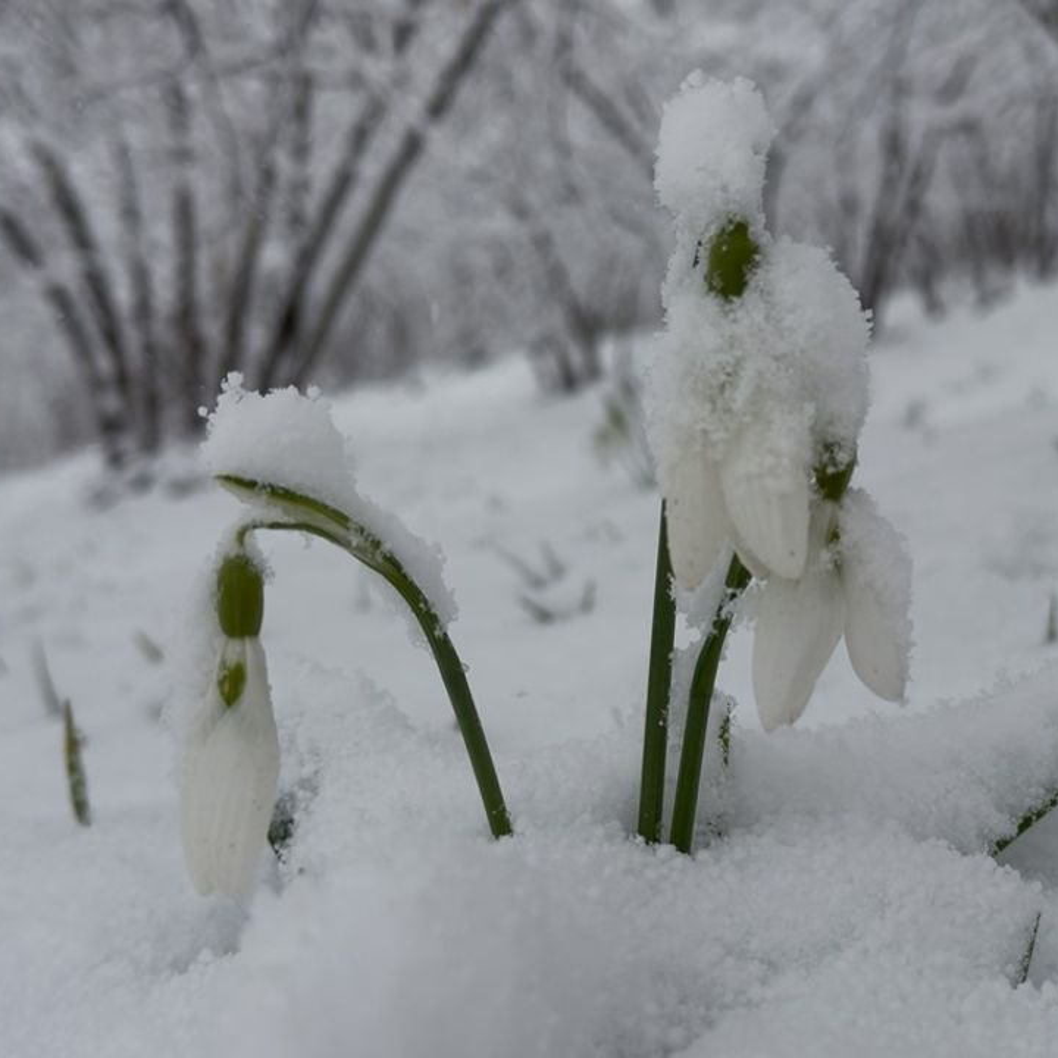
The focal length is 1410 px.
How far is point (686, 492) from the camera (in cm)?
11.9
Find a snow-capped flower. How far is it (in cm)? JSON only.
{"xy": [764, 413], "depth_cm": 11.9}
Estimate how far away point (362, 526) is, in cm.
12.9
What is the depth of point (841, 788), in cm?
15.7
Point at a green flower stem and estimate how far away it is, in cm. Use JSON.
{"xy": [418, 607], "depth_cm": 13.3}
